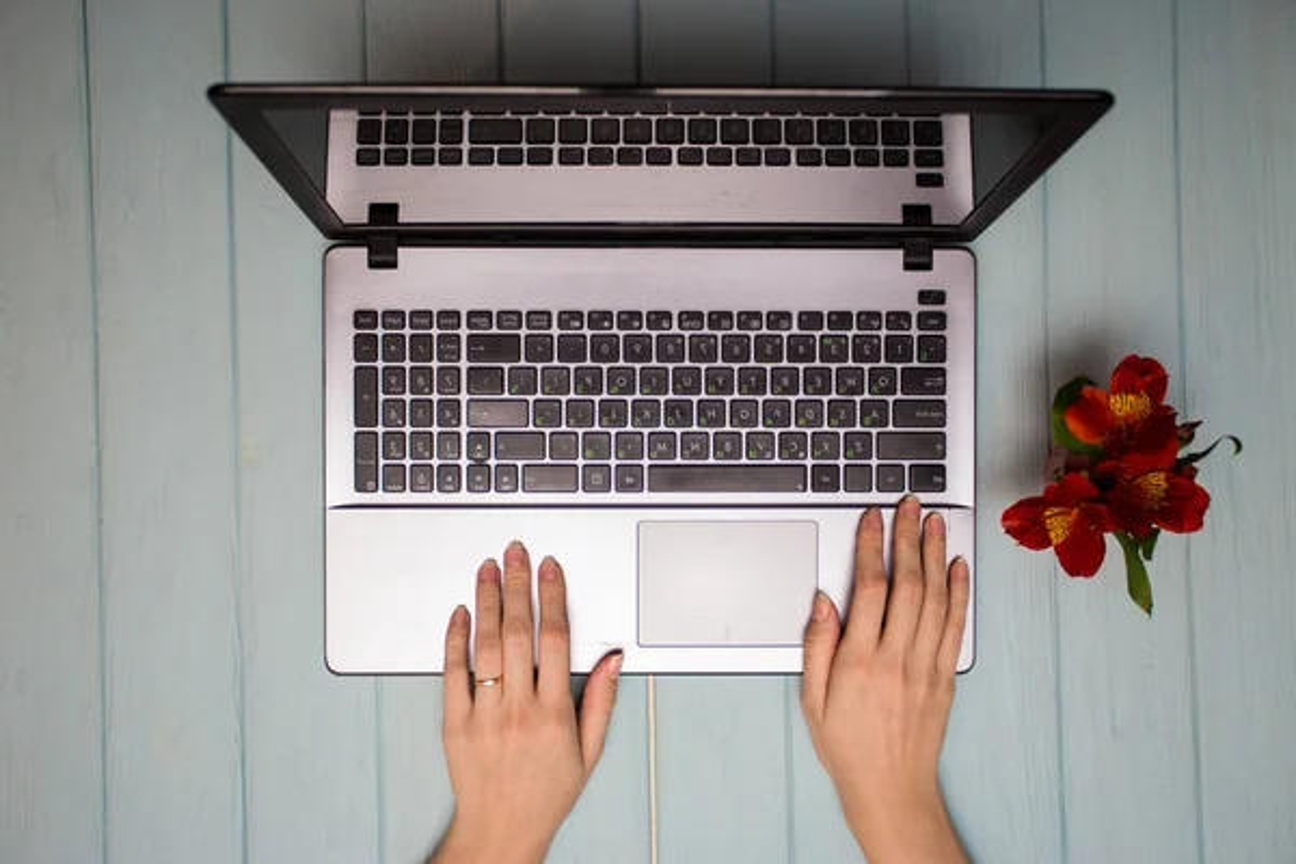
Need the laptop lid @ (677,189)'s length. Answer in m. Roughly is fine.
0.43 m
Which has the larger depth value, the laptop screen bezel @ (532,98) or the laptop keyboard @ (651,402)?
the laptop keyboard
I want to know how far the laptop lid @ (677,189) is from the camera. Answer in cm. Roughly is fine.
51 cm
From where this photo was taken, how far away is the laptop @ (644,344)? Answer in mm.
515 mm
